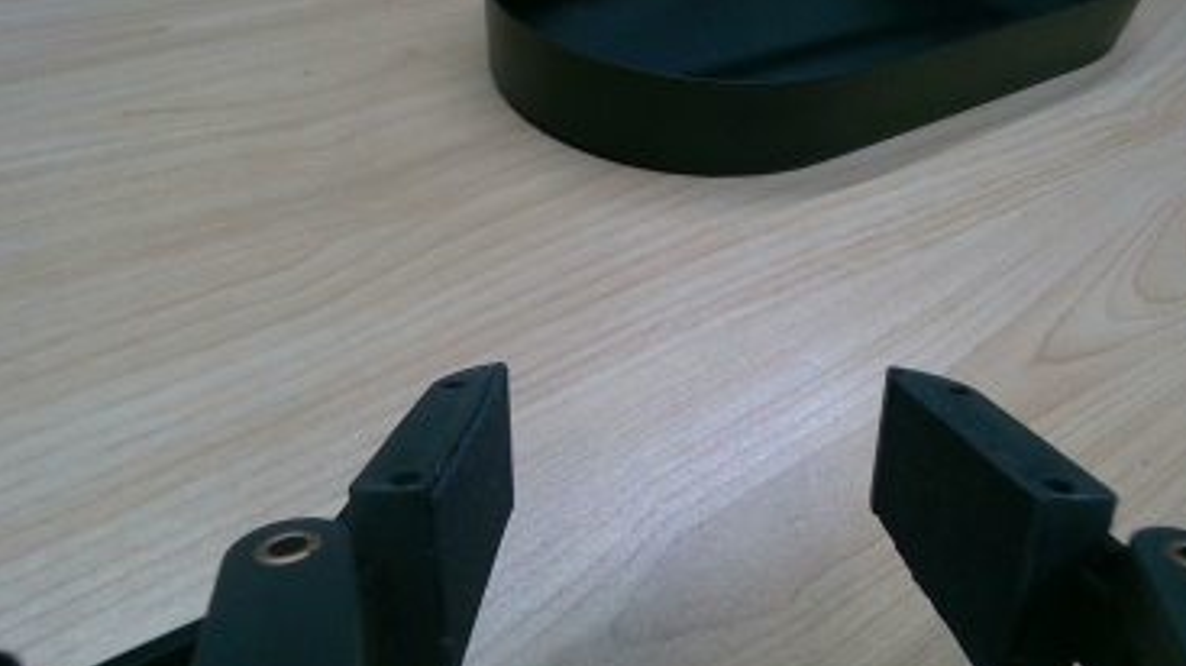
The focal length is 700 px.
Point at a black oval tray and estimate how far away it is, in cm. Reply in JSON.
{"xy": [719, 82], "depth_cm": 19.8}
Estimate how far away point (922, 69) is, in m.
0.23
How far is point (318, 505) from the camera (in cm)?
14.0
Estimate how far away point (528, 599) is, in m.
0.13
